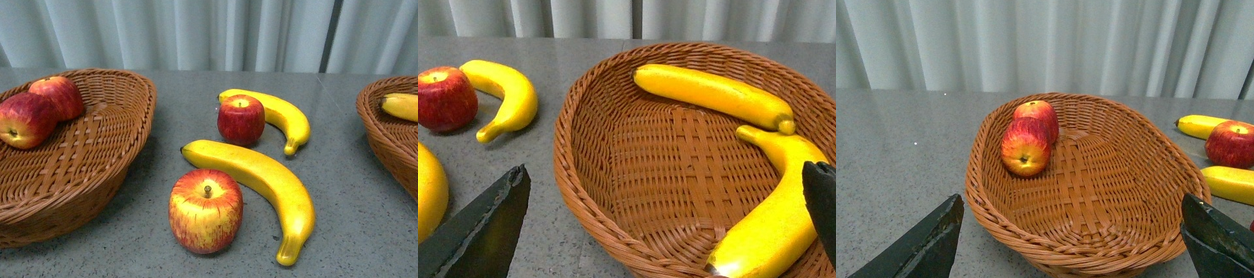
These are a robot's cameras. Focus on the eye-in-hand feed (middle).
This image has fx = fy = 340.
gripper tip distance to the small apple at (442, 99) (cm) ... 32.3
